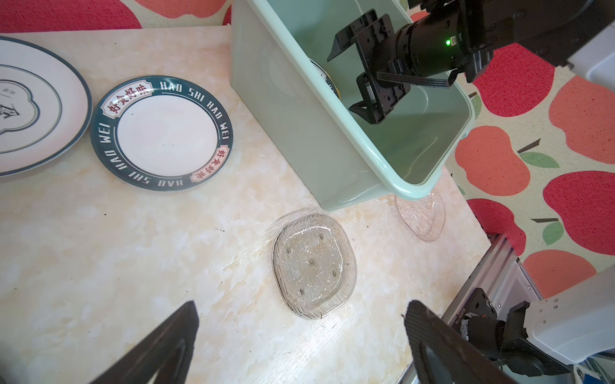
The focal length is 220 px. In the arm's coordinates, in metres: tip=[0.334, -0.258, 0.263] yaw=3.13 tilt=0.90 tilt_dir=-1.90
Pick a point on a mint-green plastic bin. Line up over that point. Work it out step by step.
Mint-green plastic bin: at (355, 162)
Where the gripper would land: (237, 289)
Gap right in the picture ≈ 0.107 m
Gap up in the picture ≈ 0.134 m
Picture right, in the arm's axes = (cos(yaw), sin(yaw)) = (cos(3.13), sin(3.13)) = (-1.000, 0.012)
Picture up, in the arm's axes = (-sin(yaw), cos(yaw)) = (-0.012, -1.000)
Move = gap right × picture right + gap up × picture up = 0.107 × (-1.000, 0.012) + 0.134 × (-0.012, -1.000) = (-0.109, -0.133) m
Target = tip + move = (0.334, -0.258) + (-0.109, -0.133) = (0.225, -0.391) m
Length of the move = √((-0.109)² + (-0.133)²) = 0.172 m
Lined up already (within 0.02 m)? 0.172 ≥ 0.02, so no
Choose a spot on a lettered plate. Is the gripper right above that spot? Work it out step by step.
Lettered plate: at (161, 132)
Where the gripper would land: (237, 289)
Gap right in the picture ≈ -0.137 m
Gap up in the picture ≈ 0.212 m
Picture right, in the arm's axes = (cos(yaw), sin(yaw)) = (cos(3.13), sin(3.13)) = (-1.000, 0.012)
Picture up, in the arm's axes = (-sin(yaw), cos(yaw)) = (-0.012, -1.000)
Move = gap right × picture right + gap up × picture up = -0.137 × (-1.000, 0.012) + 0.212 × (-0.012, -1.000) = (0.134, -0.214) m
Target = tip + move = (0.334, -0.258) + (0.134, -0.214) = (0.468, -0.472) m
Length of the move = √(0.134² + (-0.214)²) = 0.252 m
Lined up (within 0.02 m)? 0.252 ≥ 0.02, so no
